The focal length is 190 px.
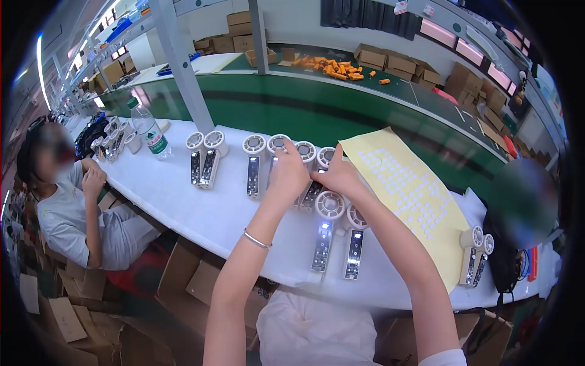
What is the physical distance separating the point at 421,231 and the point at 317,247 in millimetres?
268

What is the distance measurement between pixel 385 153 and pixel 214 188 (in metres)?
0.47

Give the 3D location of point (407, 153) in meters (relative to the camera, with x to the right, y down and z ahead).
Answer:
(0.366, -0.098, 0.474)

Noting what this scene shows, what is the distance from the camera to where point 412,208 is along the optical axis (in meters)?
0.38

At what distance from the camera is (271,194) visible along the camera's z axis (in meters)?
0.28

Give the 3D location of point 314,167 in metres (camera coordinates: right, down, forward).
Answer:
(0.065, -0.044, 0.423)

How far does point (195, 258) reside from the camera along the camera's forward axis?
2.913 ft

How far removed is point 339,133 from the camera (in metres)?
0.73

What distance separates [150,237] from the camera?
0.75m

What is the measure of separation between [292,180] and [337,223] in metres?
0.15

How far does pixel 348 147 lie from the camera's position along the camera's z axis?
1.559 feet

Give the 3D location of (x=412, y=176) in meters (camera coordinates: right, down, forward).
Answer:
(0.342, -0.026, 0.425)

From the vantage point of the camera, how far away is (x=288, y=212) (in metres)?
0.39

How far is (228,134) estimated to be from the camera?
0.52 meters

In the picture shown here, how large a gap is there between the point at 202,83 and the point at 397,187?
107.4 cm

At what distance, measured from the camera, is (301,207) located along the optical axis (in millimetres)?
372
